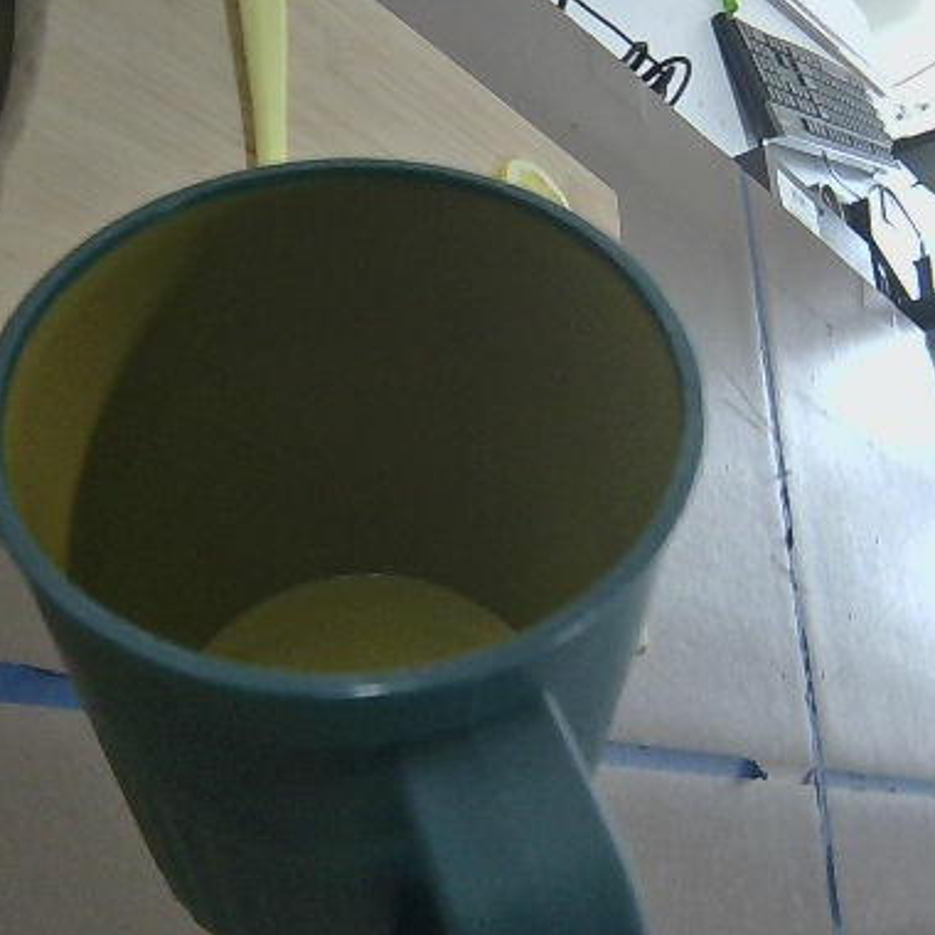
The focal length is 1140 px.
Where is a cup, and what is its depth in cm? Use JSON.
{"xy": [294, 631], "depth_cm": 18.0}
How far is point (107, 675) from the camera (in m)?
0.103
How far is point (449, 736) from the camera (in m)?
0.098
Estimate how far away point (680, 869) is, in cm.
50.9
